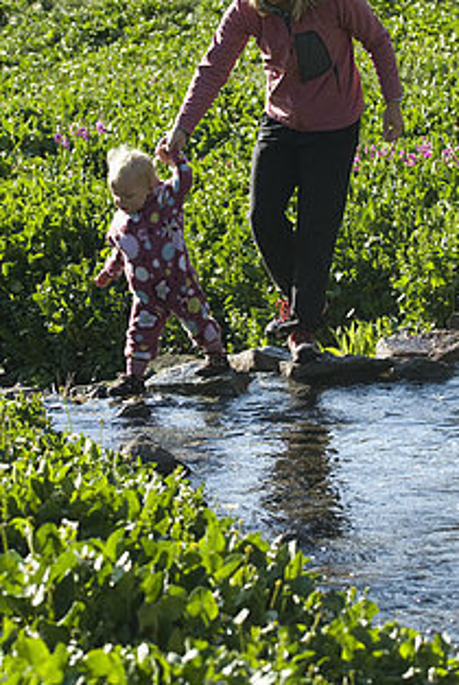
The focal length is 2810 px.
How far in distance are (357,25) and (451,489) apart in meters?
3.94

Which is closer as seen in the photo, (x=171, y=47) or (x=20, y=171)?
(x=20, y=171)

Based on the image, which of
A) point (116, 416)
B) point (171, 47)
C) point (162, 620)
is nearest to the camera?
point (162, 620)

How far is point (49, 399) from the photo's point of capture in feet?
57.6

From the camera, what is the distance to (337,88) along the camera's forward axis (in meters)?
16.3

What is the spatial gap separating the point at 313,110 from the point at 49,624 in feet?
28.5

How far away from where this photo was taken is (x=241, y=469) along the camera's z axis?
14112 millimetres

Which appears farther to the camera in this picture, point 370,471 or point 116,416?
point 116,416

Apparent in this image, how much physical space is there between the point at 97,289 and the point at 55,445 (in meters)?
7.44

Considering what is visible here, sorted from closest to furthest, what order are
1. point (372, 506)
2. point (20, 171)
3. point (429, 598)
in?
point (429, 598) < point (372, 506) < point (20, 171)

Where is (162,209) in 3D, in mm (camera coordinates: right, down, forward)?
(-392, -783, 16473)

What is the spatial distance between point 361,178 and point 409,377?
5529mm

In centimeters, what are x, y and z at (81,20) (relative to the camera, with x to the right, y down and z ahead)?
(-200, -435, 3793)

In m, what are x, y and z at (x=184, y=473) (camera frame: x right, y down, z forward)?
(-0.21, 0.61, 13.19)

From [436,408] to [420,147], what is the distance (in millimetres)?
7790

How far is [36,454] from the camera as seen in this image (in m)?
12.1

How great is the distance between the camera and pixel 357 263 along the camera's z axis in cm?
2008

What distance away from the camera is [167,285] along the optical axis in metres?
16.8

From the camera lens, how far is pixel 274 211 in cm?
1717

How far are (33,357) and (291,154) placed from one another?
13.1ft

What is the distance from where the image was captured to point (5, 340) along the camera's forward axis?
2056 cm

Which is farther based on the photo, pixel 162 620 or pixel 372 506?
pixel 372 506

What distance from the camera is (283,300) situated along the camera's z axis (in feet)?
60.2
